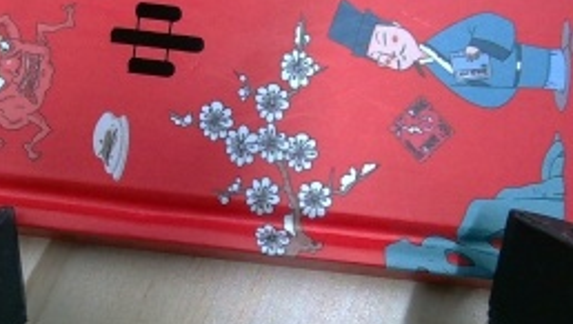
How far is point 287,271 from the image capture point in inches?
4.01

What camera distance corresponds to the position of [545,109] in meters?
0.101

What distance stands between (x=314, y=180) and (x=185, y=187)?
24mm

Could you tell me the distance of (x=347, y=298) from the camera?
10.2cm

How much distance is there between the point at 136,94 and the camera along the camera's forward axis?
0.288 feet

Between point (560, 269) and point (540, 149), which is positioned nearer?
point (560, 269)

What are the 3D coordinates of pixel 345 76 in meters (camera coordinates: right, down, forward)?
(0.011, -0.016, 0.095)

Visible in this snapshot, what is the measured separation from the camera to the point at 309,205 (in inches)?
3.52

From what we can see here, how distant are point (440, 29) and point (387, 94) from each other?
0.017 m

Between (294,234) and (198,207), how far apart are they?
1.8cm

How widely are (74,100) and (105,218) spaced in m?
0.023

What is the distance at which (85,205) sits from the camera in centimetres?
8.3

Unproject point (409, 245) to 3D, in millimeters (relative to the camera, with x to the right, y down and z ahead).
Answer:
(22, 15, 91)

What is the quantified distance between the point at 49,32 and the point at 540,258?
92mm

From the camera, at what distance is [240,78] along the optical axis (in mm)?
92

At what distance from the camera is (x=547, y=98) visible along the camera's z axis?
0.102m

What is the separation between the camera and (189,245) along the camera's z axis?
0.084 m

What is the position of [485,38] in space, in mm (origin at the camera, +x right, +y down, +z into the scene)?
(38, -24, 102)

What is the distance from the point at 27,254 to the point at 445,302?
0.087 metres
